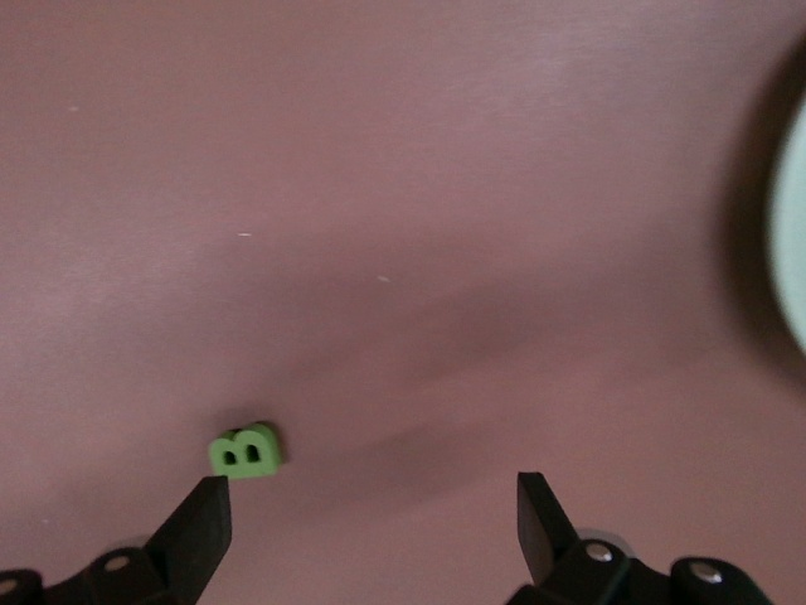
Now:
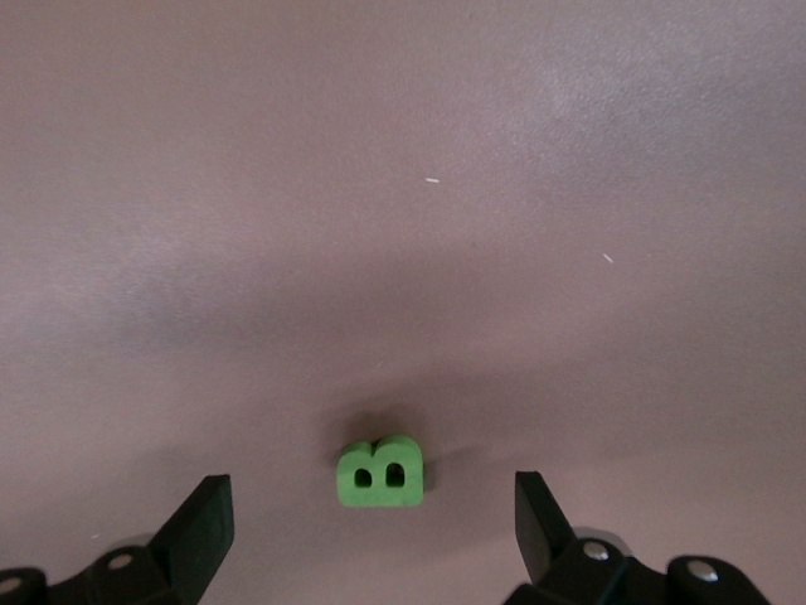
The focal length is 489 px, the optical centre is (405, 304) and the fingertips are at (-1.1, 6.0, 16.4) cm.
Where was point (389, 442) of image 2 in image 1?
[245, 429]
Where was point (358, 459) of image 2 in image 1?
[223, 444]
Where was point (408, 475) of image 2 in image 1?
[262, 453]
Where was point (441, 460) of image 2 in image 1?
[290, 440]
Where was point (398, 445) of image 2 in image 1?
[252, 431]
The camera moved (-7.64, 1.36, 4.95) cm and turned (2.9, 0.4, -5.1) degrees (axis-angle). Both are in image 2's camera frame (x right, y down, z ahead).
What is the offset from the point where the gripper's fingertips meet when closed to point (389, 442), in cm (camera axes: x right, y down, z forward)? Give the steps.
In image 1: (245, 429)
Lens distortion: small
Without the rotation = (245, 429) rotated by (-2.9, -0.4, 5.1) degrees = (227, 441)
Disparity in x = 227 - 389 = -162 px
Pixels from centre = 227 - 405 = -178 px
Depth = (focal length × move right - pixels from centre × move ahead) / disparity = (489 × (-7.64) - (-178) × 4.95) / (-162) = (-3735.96 - (-881.1)) / (-162) = -2854.86 / (-162) = 17.6 cm
Right of the camera = (x - centre x) × depth / focal length = (389 - 405) × 17.6 / 489 = -0.6 cm
Down from the camera = (y - centre y) × depth / focal length = (442 - 304) × 17.6 / 489 = 5.0 cm
Offset = (right, down, depth) - fingertips = (-0.6, 5.0, 17.6) - (-1.1, 6.0, 16.4) = (0.5, -1.0, 1.2) cm
Between the fingers? maybe
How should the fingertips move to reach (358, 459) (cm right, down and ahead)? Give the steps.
In image 1: (223, 444)
Lens distortion: small
Without the rotation = (223, 444) rotated by (-2.9, -0.4, 5.1) degrees = (203, 454)
Disparity in x = 203 - 358 = -155 px
Pixels from centre = 203 - 405 = -202 px
Depth = (focal length × move right - pixels from centre × move ahead) / disparity = (489 × (-7.64) - (-202) × 4.95) / (-155) = (-3735.96 - (-999.9)) / (-155) = -2736.06 / (-155) = 17.7 cm
Right of the camera = (x - centre x) × depth / focal length = (358 - 405) × 17.7 / 489 = -1.7 cm
Down from the camera = (y - centre y) × depth / focal length = (459 - 304) × 17.7 / 489 = 5.6 cm
Offset = (right, down, depth) - fingertips = (-1.7, 5.6, 17.7) - (-1.1, 6.0, 16.4) = (-0.6, -0.4, 1.3) cm
Between the fingers? maybe
